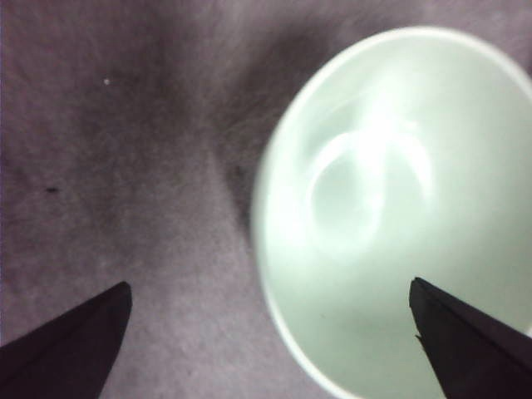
Q: For alignment with the green bowl at (400, 207), what lateral step should the arm take (inches)?
A: Right 2.5 inches.
Q: Along the approach vector, what's the offset from the TCP to the green bowl at (400, 207) (inches)?
A: 2.8 inches.
